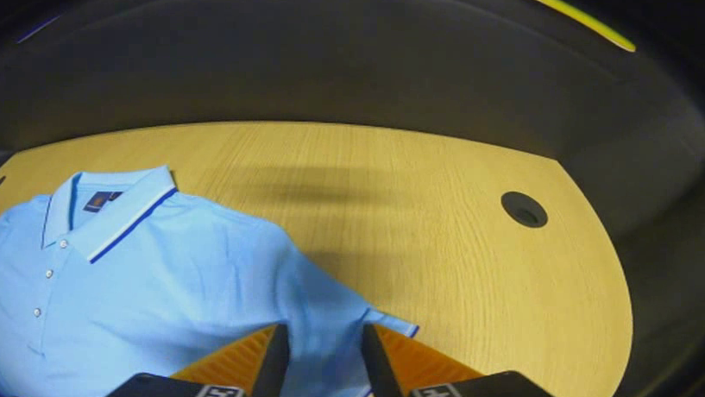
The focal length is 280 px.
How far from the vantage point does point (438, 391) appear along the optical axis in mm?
64

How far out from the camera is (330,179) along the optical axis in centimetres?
25.0

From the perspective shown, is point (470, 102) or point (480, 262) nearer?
point (480, 262)

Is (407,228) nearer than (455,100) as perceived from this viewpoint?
Yes

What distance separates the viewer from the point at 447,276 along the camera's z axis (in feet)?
0.62

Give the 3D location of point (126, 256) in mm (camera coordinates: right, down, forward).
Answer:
(-173, 47, 154)

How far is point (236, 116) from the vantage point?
308 millimetres

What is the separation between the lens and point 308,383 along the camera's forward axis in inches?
4.60

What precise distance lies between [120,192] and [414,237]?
11.09 inches

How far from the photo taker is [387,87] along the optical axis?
0.27 m

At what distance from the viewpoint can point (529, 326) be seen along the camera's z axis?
161 mm

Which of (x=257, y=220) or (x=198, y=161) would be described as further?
(x=198, y=161)

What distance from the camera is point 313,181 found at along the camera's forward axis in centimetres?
24.6

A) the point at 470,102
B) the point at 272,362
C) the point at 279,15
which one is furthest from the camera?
the point at 470,102

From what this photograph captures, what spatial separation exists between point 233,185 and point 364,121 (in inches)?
7.08

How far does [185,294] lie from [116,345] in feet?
0.23

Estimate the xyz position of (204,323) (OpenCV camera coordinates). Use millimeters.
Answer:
(-88, 84, 131)

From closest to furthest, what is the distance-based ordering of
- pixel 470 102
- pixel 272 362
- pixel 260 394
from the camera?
pixel 260 394, pixel 272 362, pixel 470 102

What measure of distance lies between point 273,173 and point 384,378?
0.21 metres

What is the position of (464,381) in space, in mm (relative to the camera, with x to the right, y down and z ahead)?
(41, 68, 68)

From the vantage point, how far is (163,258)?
0.16 m

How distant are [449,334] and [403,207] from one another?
124mm

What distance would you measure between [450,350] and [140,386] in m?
0.17
